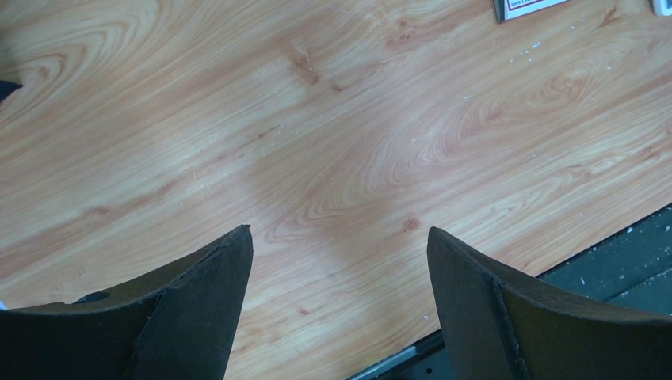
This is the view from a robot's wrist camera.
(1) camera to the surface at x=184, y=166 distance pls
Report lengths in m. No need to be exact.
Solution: 0.29 meters
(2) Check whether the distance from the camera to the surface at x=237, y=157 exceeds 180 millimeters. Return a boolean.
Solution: true
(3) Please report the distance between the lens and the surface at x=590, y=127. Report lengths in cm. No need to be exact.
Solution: 33 centimeters
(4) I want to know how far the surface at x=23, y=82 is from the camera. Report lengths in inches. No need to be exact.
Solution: 10 inches
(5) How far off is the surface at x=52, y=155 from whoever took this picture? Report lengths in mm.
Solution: 274 millimeters
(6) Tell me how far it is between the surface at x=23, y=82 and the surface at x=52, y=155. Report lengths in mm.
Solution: 58 millimeters
